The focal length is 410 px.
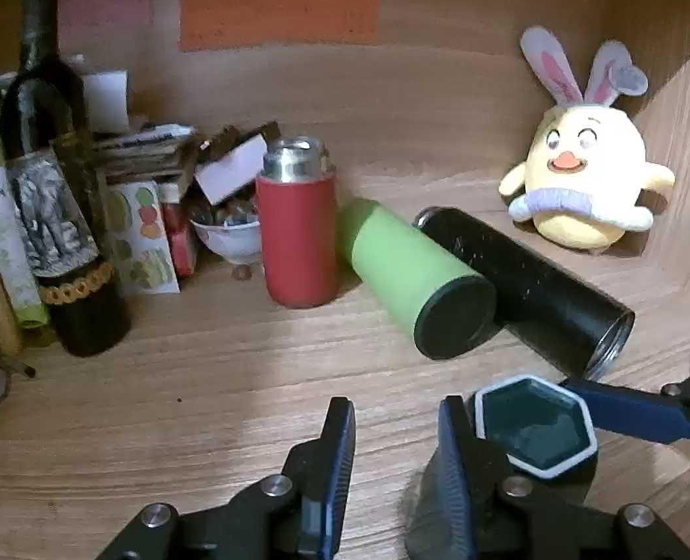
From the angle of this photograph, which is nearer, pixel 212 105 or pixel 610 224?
pixel 610 224

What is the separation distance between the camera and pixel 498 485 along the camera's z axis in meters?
0.073

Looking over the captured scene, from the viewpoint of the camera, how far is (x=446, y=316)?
0.832ft

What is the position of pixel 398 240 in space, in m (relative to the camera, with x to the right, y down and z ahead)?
(0.040, -0.030, 0.303)

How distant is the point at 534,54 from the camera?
0.403m

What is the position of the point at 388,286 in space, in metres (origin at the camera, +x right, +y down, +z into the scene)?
(0.031, 0.005, 0.286)

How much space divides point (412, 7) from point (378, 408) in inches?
16.14

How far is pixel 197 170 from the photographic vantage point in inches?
13.85

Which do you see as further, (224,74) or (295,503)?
(224,74)

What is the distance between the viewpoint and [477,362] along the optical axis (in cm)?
27.2

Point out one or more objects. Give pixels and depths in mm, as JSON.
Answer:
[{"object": "red flask", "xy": [296, 230], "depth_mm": 294}, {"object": "black flask", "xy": [530, 291], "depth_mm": 259}, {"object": "wine bottle", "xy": [63, 178], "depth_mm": 215}, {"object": "green tumbler", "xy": [417, 276], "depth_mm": 264}, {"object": "plush chick", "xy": [585, 185], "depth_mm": 367}, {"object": "cup", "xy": [530, 447], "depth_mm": 112}]

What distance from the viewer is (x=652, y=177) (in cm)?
33.5

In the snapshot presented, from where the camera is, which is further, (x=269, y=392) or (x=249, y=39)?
(x=249, y=39)

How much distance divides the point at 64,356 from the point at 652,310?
55.0cm

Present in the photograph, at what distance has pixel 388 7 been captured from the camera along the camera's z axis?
368mm

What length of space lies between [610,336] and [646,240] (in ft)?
0.884

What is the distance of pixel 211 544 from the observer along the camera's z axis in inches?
2.56

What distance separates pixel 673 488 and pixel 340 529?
225mm
